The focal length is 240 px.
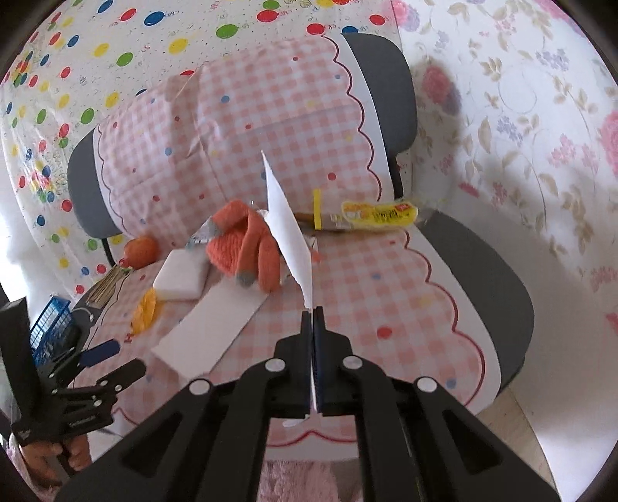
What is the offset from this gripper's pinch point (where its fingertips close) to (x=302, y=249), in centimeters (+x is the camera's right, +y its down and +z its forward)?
(-0.4, -4.3, 0.2)

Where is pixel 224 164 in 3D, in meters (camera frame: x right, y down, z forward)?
(-0.145, -0.168, 0.372)

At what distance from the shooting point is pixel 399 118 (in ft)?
1.122

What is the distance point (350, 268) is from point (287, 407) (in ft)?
0.803

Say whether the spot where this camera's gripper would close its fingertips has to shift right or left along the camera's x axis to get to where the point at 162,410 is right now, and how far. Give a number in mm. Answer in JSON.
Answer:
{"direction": "left", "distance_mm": 46}

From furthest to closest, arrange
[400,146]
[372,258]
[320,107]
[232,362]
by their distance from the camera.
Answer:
[400,146], [320,107], [372,258], [232,362]

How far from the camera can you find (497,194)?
0.395 meters

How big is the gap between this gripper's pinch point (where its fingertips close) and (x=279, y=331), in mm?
120

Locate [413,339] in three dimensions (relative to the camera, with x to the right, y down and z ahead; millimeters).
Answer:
(100, 74, 201)

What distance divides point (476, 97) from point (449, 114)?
10.9cm

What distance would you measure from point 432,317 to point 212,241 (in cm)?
27.2

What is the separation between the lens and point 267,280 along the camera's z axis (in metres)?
0.260

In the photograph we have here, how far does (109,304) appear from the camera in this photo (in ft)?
1.135

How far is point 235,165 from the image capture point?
0.375 meters

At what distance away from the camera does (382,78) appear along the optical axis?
0.311 metres

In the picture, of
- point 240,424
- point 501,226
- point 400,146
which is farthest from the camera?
point 501,226

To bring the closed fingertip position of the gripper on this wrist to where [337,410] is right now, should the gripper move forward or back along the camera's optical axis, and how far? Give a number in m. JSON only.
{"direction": "back", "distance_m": 0.062}

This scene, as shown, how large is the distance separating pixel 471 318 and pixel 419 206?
0.242m

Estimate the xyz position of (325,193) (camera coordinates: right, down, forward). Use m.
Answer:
(0.031, -0.121, 0.418)

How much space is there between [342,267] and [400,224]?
12.0 centimetres

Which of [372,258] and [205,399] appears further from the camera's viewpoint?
[372,258]

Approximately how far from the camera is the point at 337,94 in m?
0.328

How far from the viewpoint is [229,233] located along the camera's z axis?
11.41 inches

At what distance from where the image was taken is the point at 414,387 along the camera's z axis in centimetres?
6.4

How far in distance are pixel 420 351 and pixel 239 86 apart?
457 mm

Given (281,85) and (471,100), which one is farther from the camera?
(471,100)
